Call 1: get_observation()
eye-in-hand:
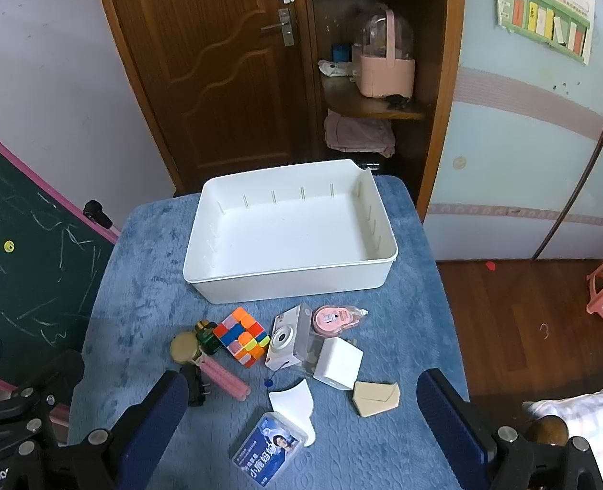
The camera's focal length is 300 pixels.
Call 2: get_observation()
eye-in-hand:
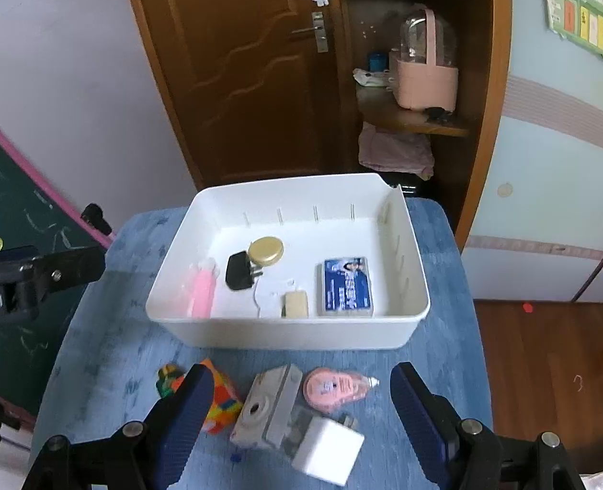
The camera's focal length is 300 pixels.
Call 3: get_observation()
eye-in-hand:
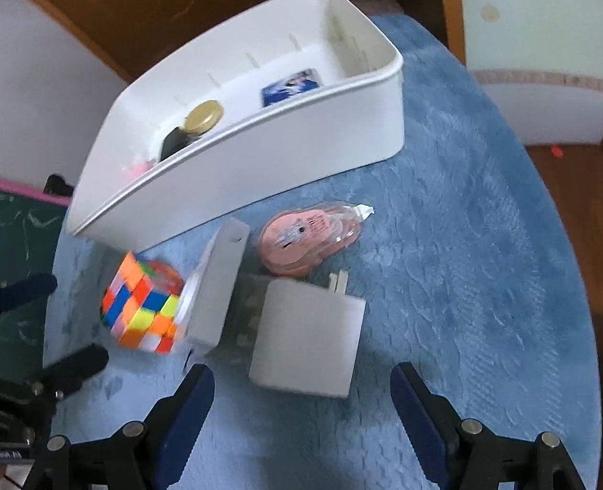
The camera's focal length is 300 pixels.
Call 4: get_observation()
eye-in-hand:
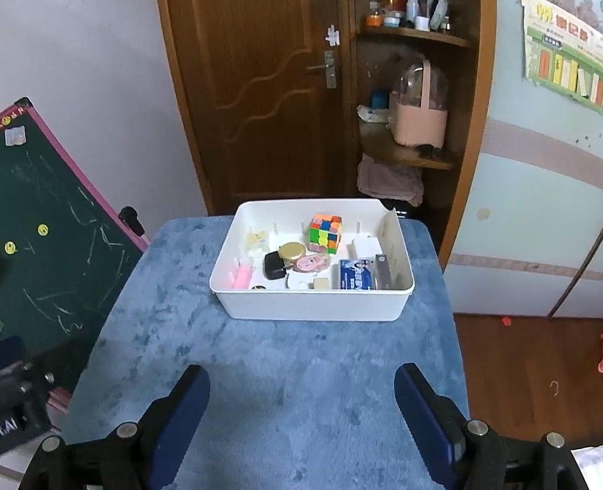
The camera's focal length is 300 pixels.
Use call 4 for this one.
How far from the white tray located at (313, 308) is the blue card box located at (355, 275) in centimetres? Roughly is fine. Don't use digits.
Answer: ten centimetres
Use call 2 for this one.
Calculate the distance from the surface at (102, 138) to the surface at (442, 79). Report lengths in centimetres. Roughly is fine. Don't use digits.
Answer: one hundred fifteen centimetres
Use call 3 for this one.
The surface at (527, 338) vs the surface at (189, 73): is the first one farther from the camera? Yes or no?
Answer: no
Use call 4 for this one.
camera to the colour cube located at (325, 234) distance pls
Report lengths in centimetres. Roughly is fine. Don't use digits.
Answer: fifty-six centimetres
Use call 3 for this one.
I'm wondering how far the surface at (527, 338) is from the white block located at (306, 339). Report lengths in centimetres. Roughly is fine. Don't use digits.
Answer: thirteen centimetres
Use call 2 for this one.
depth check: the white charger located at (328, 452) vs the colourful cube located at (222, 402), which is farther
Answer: the colourful cube
